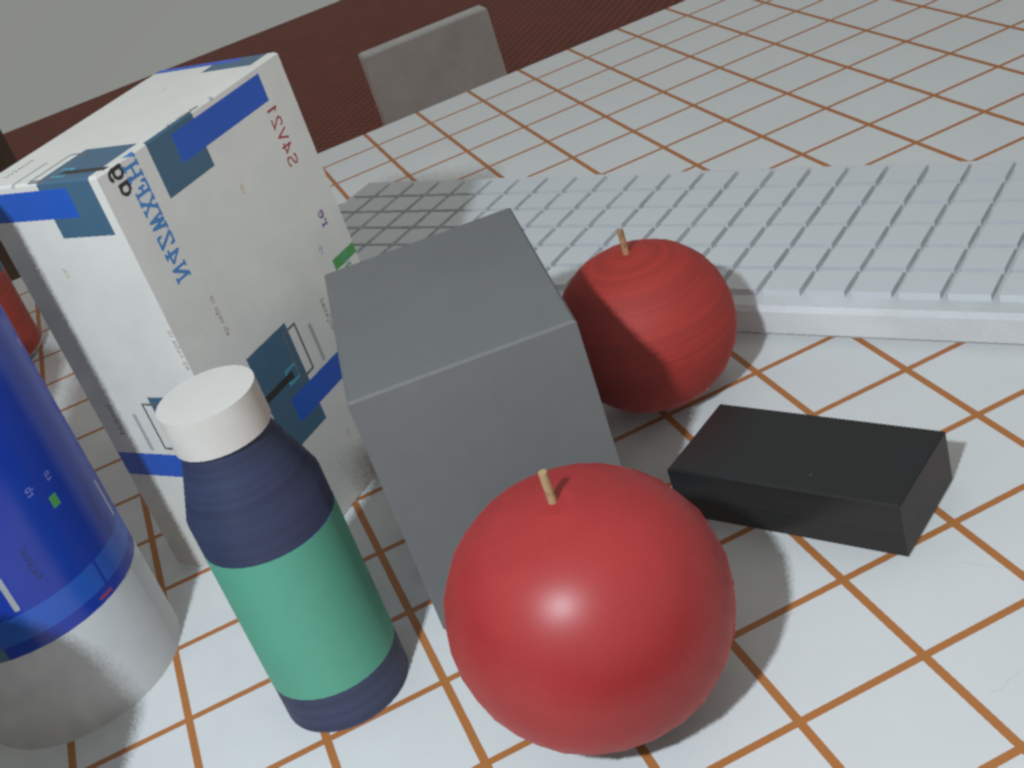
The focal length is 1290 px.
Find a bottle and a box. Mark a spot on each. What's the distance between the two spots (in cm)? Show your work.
Bottle: at (282, 553), depth ≈ 37.5 cm
Box: at (462, 379), depth ≈ 39.3 cm
Offset across the image ≈ 7.2 cm
Depth offset = 39.3 - 37.5 = 1.8 cm
Distance = sqrt(offset across the image^2 + depth offset^2) = sqrt(7.2^2 + 1.8^2) = 7.4 cm
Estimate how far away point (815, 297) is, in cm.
52.0
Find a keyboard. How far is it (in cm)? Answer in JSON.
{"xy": [769, 238], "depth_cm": 56.8}
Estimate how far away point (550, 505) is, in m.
0.347
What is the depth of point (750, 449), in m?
0.436
